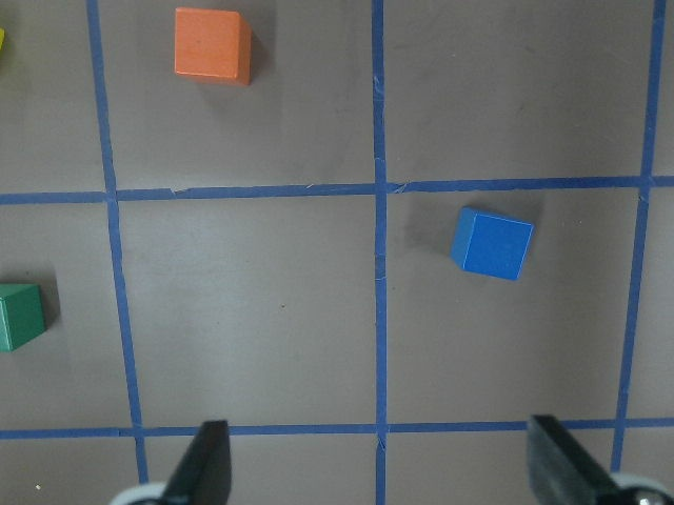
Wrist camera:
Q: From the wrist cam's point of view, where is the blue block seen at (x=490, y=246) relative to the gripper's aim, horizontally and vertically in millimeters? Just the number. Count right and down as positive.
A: (110, -36)
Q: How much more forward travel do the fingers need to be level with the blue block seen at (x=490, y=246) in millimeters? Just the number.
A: 245
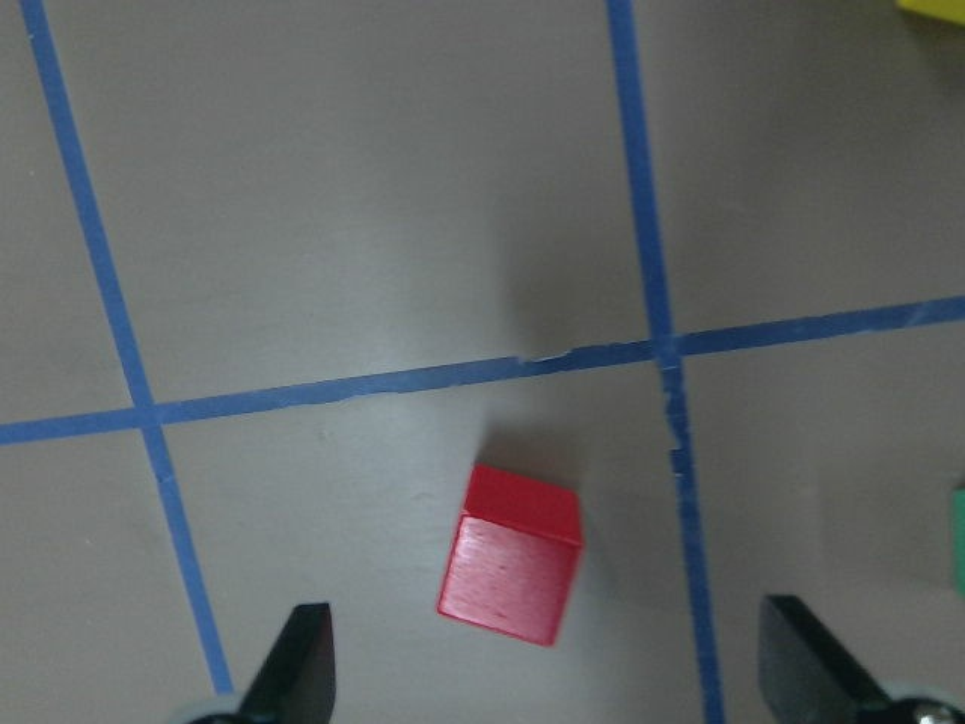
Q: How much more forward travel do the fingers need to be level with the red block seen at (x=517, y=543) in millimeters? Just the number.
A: 90
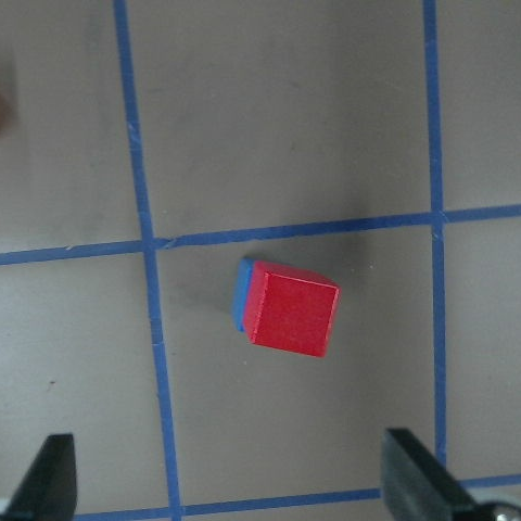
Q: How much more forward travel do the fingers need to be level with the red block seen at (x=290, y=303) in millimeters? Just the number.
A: 166
